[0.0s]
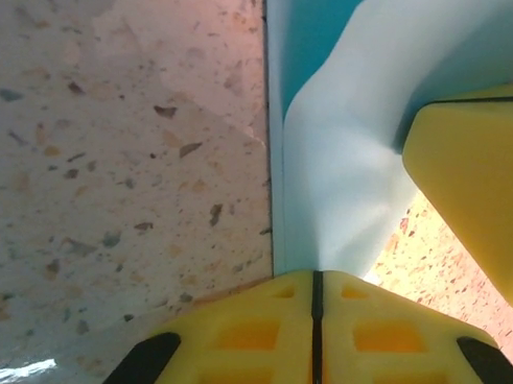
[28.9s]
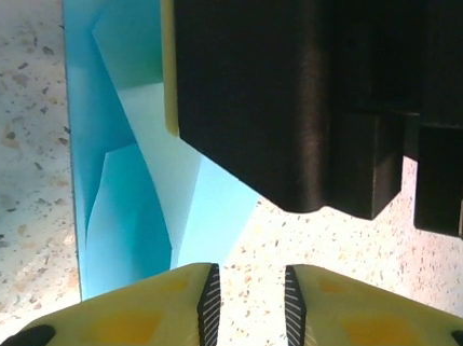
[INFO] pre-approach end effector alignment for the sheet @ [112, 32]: 41 millimetres left; 43 millimetres up.
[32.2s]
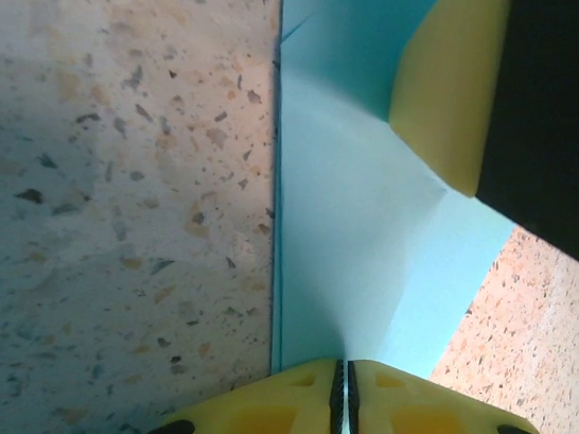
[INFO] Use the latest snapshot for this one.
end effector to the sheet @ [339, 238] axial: 12 millimetres.
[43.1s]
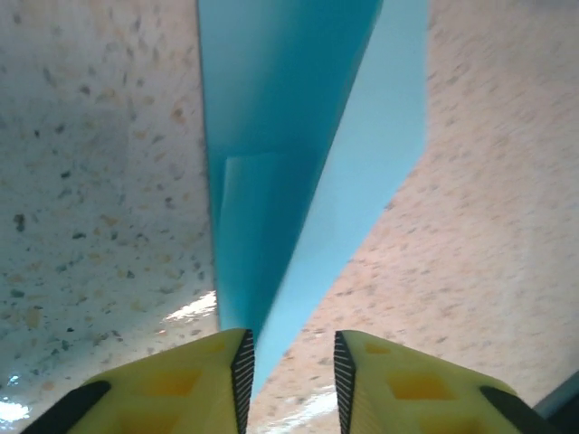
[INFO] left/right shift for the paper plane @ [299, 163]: 1 millimetre right.
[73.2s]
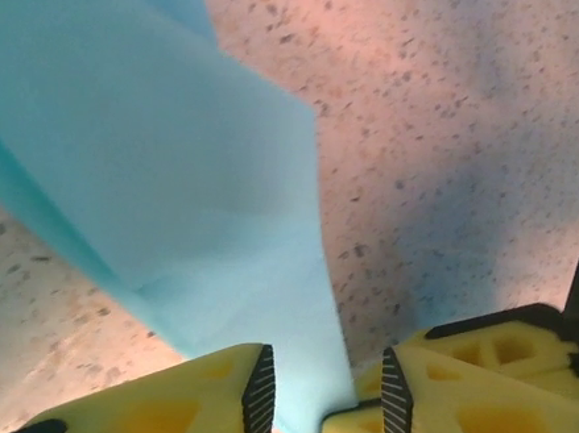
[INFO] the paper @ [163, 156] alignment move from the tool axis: 37 millimetres left; 26 millimetres up.
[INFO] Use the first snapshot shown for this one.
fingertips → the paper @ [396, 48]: 56 millimetres.
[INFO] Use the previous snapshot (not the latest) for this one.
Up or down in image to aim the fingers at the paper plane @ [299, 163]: Up.
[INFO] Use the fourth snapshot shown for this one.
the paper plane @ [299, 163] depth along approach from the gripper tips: 49 millimetres.
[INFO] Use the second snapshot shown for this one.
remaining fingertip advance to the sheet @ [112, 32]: 51 millimetres.
